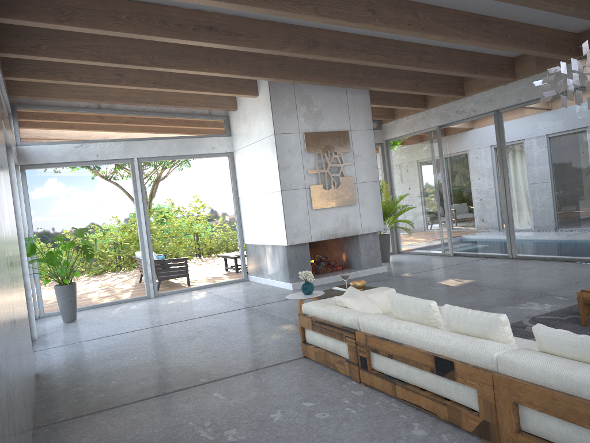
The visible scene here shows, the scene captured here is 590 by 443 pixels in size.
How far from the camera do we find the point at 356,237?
31.5 feet

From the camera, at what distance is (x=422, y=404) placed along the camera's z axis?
3.32 meters

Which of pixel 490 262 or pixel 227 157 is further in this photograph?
pixel 227 157

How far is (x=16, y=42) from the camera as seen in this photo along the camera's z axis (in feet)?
21.2

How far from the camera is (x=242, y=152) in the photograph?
398 inches

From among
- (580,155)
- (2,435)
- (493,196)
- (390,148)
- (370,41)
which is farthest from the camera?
(390,148)

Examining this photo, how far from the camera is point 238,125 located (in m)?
10.1

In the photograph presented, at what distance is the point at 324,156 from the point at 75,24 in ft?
15.1

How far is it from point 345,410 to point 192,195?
7358 mm

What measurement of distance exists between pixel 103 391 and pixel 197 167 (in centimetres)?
632

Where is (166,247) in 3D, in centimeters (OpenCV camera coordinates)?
(-251, 50, 996)

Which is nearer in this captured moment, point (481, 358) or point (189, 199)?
point (481, 358)

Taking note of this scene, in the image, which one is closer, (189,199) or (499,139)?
(499,139)

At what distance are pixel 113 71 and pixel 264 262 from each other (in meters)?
4.25

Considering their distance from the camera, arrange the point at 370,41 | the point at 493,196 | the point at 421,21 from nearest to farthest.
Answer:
the point at 421,21, the point at 370,41, the point at 493,196

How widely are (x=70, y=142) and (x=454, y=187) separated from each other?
7.49 metres

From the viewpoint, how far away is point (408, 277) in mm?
8730

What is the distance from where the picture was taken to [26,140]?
8929 millimetres

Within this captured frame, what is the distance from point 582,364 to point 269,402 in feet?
7.19

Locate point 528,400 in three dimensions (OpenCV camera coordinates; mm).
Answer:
(1166, 890, 2551)

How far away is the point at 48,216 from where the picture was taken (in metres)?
9.06

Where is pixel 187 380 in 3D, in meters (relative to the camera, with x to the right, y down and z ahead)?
(-0.96, 1.42, 4.54)

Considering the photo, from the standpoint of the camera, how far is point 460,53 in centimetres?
819
